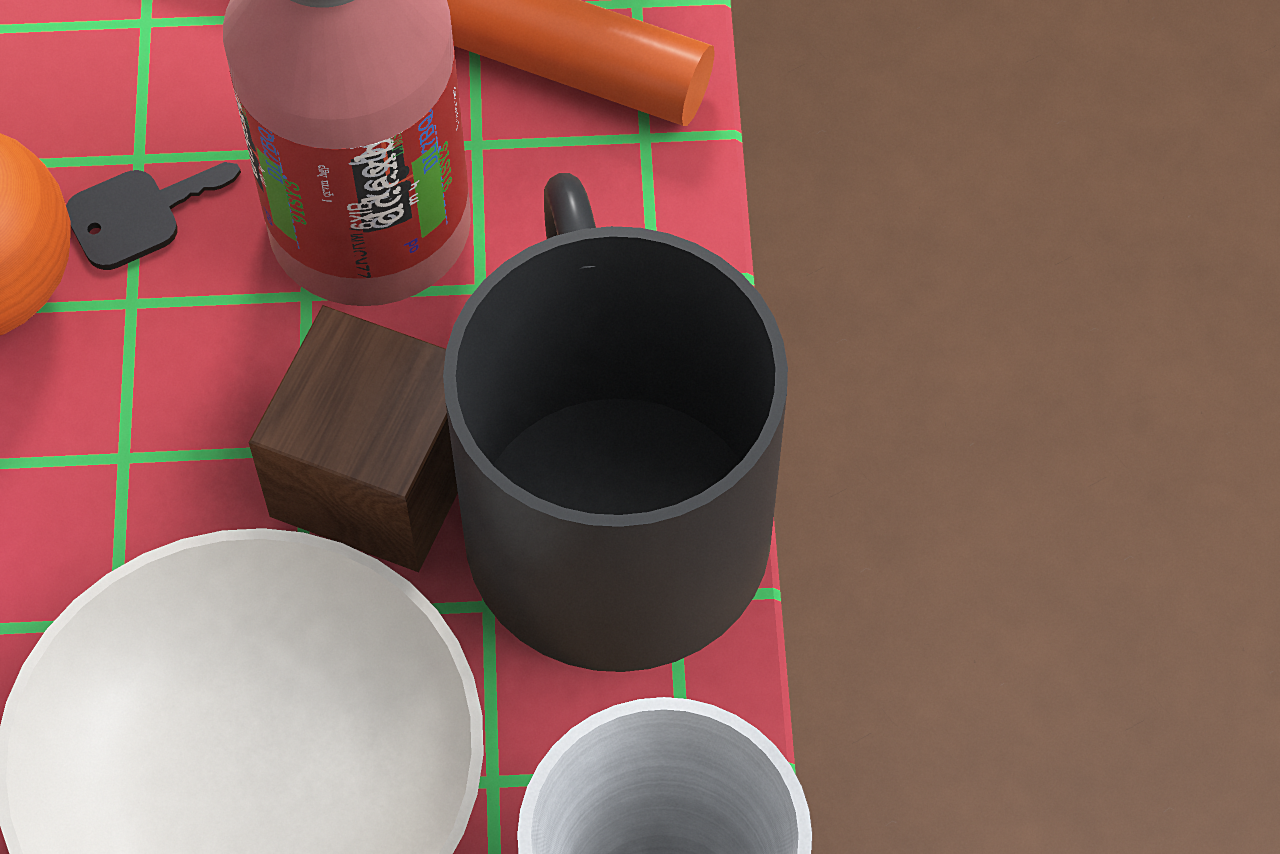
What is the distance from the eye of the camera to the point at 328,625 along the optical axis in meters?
0.664

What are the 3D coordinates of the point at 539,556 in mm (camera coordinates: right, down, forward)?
(-24, 31, 617)

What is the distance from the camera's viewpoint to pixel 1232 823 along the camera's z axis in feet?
5.364

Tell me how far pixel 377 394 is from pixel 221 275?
3.65 inches

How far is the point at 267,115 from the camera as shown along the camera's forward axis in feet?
2.129

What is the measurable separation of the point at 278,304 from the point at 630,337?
112 mm

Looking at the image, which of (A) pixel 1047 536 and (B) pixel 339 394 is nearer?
(B) pixel 339 394

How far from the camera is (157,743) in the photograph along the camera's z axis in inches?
25.78

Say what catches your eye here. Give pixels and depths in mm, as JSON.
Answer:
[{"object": "key", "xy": [135, 213], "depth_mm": 733}, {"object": "mug", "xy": [615, 427], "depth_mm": 698}]

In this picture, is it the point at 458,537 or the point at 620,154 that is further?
the point at 620,154

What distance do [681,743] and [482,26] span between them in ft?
0.818

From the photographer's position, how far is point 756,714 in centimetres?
66.3

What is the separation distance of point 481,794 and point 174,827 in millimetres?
78

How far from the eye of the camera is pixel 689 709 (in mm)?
579

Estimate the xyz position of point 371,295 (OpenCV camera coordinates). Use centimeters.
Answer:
(-7.5, -3.7, 71.7)

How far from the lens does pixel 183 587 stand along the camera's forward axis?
0.661 metres

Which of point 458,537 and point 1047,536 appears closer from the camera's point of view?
point 458,537

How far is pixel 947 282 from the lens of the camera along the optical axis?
182.7 cm
